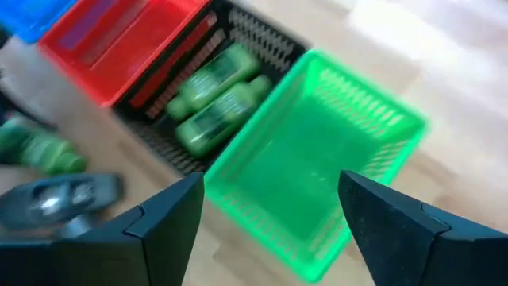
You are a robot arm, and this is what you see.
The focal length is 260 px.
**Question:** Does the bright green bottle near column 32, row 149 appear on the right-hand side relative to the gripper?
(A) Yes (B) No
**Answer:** B

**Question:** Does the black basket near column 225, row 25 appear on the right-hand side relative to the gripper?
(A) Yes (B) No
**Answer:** B

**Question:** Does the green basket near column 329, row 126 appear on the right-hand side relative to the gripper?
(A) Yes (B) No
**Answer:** A

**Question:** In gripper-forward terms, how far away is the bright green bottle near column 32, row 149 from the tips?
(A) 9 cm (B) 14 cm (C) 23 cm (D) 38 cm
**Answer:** B

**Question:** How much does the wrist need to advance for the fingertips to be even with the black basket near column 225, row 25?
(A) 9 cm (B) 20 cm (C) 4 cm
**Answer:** B

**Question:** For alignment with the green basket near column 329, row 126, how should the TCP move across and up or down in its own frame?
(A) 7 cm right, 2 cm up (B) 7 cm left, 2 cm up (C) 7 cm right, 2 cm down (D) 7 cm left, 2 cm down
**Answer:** C

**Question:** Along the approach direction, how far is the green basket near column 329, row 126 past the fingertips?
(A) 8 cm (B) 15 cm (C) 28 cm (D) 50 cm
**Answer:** B

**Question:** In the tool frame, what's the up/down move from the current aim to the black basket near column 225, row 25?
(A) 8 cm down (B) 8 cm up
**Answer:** B

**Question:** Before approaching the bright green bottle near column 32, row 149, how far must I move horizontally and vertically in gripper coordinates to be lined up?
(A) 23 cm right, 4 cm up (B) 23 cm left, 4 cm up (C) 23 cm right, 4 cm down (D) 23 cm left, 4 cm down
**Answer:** D

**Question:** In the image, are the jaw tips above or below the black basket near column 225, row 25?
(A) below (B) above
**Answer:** A

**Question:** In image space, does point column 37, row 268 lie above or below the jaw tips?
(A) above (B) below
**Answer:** B

